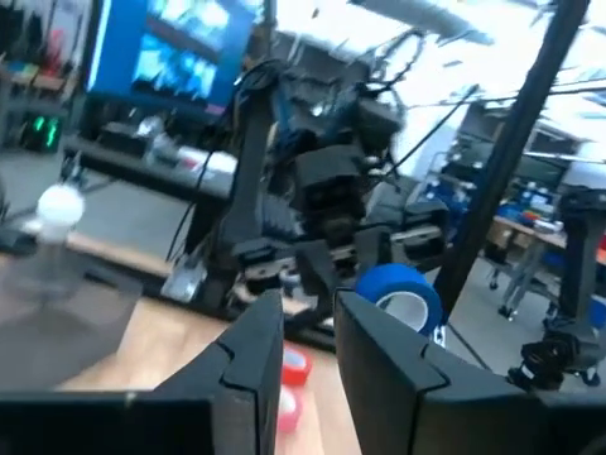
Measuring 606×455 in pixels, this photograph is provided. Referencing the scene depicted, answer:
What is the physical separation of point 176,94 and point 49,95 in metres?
3.938

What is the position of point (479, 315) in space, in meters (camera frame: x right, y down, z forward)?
(1.723, 0.865, 4.162)

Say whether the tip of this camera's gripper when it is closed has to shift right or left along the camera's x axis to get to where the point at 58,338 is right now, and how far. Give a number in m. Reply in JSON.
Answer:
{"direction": "left", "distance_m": 0.299}

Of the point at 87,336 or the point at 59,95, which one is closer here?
the point at 87,336

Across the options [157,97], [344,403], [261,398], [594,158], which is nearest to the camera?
[261,398]

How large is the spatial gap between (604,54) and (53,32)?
5344 millimetres

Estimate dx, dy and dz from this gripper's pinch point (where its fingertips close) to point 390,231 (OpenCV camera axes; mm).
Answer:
(74, -16, 250)

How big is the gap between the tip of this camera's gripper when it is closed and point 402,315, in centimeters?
20.8

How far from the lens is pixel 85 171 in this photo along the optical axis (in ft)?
3.163

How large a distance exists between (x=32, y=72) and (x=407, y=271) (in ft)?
15.907

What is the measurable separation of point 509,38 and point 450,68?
1.863 ft

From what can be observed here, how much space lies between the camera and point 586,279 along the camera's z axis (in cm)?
75.0

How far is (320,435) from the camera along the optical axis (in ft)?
1.590

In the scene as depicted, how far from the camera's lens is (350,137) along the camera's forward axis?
39.1 cm

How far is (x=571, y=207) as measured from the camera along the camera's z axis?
0.748 m

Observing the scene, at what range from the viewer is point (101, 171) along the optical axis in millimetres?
935

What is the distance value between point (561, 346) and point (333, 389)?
430mm

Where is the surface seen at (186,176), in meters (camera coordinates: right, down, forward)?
(-0.283, -0.123, 0.967)

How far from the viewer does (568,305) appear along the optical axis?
75.9 cm

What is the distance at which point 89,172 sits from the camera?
0.962m

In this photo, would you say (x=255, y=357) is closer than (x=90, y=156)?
Yes

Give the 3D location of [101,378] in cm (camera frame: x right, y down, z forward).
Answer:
(-22.5, 16.9, 43.6)

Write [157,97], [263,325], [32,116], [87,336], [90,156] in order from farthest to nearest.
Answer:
1. [32,116]
2. [157,97]
3. [90,156]
4. [87,336]
5. [263,325]

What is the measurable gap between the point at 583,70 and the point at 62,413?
16.915 feet

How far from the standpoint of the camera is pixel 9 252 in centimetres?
60.0

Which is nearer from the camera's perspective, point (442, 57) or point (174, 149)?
point (174, 149)

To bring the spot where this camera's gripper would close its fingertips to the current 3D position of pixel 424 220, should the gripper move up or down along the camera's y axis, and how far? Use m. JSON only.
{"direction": "up", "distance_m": 0.026}
